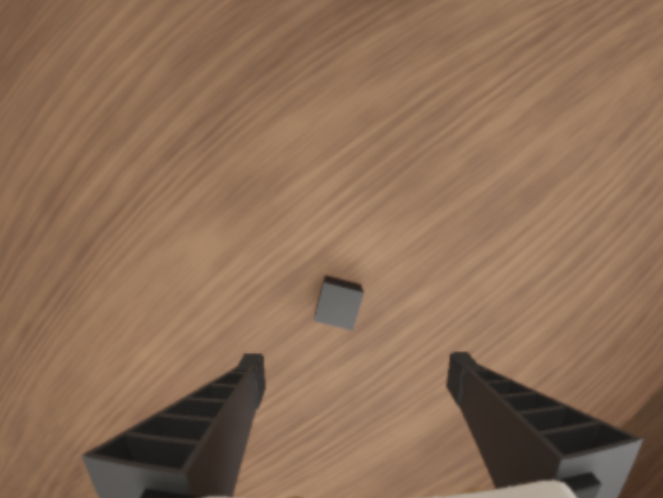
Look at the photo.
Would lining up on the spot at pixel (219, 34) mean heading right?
no
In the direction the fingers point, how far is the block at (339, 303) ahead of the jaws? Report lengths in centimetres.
Estimated 6.3 cm.
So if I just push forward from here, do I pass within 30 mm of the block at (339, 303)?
yes
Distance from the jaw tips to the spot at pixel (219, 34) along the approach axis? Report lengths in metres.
About 0.087 m, forward only.
